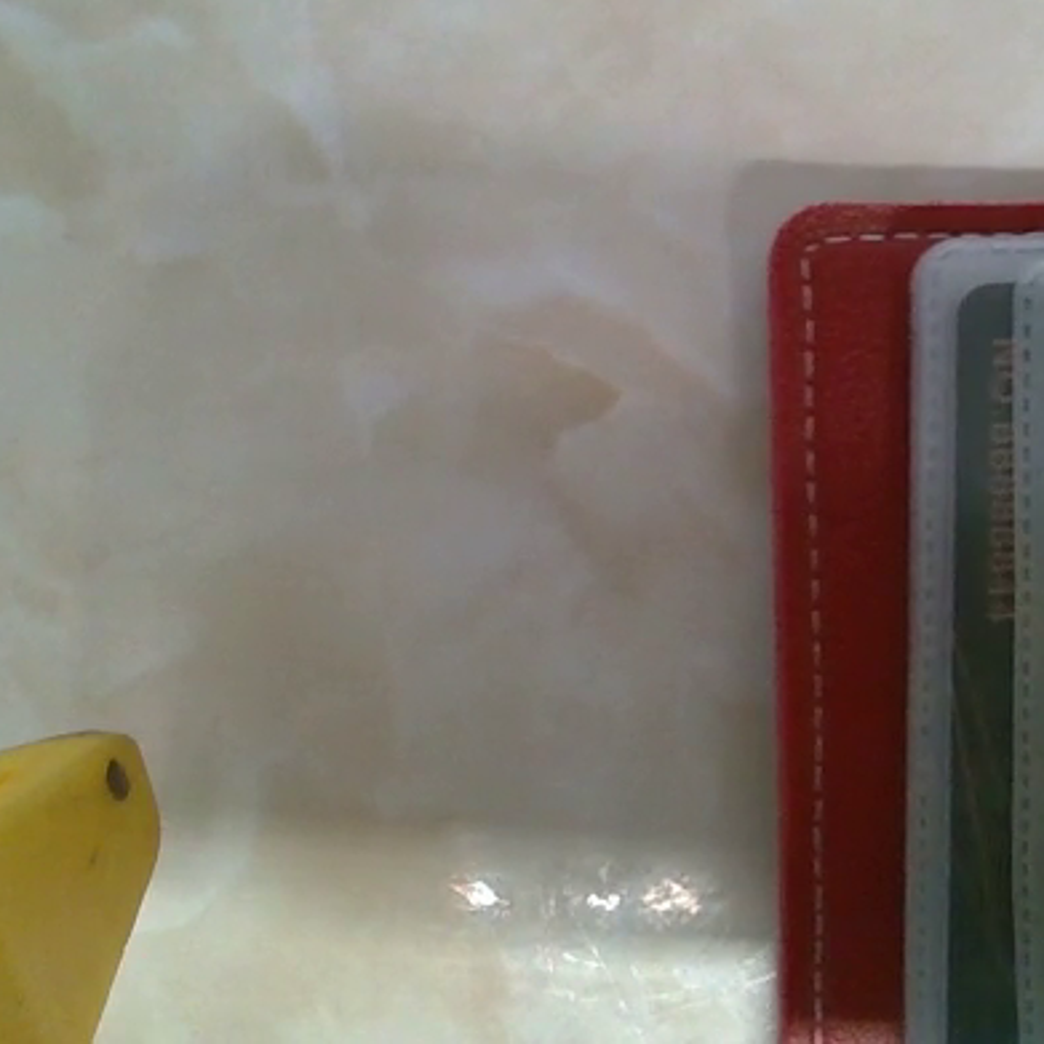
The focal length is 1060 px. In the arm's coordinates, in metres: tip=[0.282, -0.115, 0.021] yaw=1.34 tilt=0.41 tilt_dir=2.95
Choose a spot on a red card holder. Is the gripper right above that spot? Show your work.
Red card holder: at (845, 257)
Spot straight below the gripper: (673, 750)
Gap right in the image ≈ 0.015 m
Gap up in the image ≈ 0.049 m
Image right, in the arm's axes = (cos(yaw), sin(yaw)) = (cos(1.34), sin(1.34)) = (0.229, 0.973)
Image up, in the arm's axes = (-sin(yaw), cos(yaw)) = (-0.973, 0.229)
Move = gap right × image right + gap up × image up = 0.015 × (0.229, 0.973) + 0.049 × (-0.973, 0.229) = (-0.044, 0.026) m
New position = tip + move = (0.282, -0.115) + (-0.044, 0.026) = (0.238, -0.089) m
Distance to move = √((-0.044)² + 0.026²) = 0.051 m
Lined up (within 0.02 m)? 0.051 ≥ 0.02, so no
